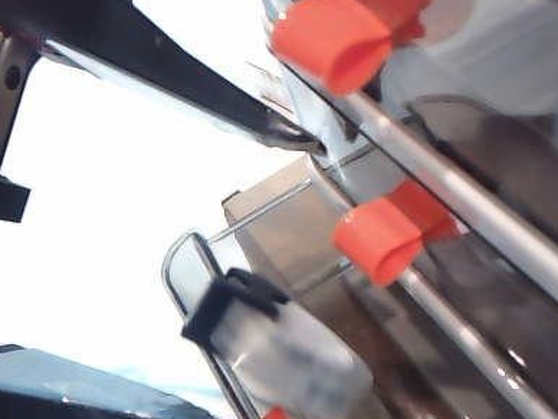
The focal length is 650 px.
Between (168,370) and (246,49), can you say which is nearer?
(168,370)

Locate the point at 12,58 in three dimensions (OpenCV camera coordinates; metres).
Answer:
(-0.063, -0.036, 0.160)

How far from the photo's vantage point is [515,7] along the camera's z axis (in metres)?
0.074

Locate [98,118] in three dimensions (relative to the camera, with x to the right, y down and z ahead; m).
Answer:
(-0.139, -0.070, 0.516)

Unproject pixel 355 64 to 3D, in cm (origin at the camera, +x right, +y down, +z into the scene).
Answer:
(1.2, -2.3, 10.3)

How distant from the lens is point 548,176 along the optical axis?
0.087 m

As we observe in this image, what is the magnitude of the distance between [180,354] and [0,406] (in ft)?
0.657

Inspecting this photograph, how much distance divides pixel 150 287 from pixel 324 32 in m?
0.297

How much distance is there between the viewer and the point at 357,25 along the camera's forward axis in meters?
0.103

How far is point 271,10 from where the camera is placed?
146mm

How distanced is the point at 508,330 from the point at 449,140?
0.045 meters

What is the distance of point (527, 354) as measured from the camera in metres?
0.126

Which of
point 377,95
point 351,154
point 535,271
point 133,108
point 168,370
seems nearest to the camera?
point 535,271

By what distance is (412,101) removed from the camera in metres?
0.111

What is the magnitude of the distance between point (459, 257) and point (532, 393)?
0.104 ft

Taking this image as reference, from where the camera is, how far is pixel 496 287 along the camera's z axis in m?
0.123

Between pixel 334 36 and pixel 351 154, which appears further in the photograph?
pixel 351 154

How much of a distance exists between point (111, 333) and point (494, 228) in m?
0.299

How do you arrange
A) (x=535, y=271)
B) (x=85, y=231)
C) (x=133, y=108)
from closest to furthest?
(x=535, y=271) < (x=85, y=231) < (x=133, y=108)

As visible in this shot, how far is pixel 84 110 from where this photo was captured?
1.736ft

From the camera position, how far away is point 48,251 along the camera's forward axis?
1.396 feet

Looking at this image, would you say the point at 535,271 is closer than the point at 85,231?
Yes

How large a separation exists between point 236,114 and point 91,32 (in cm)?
4.0
